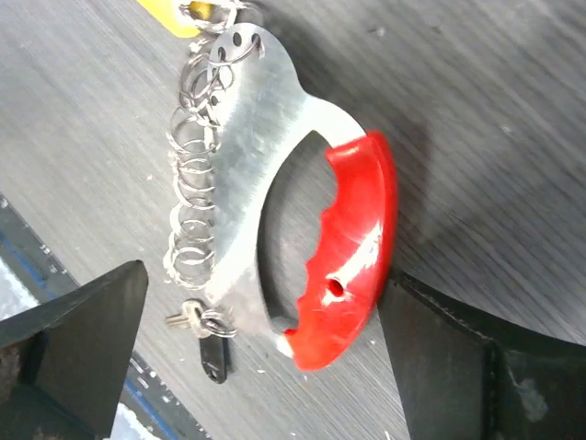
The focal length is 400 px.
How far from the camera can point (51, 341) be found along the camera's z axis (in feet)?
0.269

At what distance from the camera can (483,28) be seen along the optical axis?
0.340 ft

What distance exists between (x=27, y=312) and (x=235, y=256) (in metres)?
0.104

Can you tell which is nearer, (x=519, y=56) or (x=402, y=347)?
(x=519, y=56)

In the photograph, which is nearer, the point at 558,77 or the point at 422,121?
the point at 558,77

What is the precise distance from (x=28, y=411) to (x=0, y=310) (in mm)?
537

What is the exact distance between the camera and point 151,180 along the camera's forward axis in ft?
0.666

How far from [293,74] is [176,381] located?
0.854 feet

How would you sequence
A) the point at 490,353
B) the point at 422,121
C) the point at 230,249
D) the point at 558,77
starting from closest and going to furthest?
the point at 490,353, the point at 558,77, the point at 422,121, the point at 230,249

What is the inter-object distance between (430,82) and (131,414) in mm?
417

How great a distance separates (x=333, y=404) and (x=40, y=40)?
0.802ft

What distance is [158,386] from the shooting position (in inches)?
12.72

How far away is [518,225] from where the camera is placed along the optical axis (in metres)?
0.121

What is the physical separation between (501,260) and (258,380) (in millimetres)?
162

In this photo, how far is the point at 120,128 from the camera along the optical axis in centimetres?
19.7

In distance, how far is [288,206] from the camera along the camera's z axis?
0.163 meters

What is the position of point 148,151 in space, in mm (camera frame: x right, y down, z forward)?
(-72, -34, 193)

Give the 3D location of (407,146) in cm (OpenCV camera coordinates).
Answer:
(3.6, -2.3, 12.7)

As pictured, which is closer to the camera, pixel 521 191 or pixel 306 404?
pixel 521 191

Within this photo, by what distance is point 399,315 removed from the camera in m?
0.125

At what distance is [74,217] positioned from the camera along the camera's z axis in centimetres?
26.7

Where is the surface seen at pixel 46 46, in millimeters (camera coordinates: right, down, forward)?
(-129, -91, 199)

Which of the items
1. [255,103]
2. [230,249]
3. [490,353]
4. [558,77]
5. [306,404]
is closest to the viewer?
[490,353]
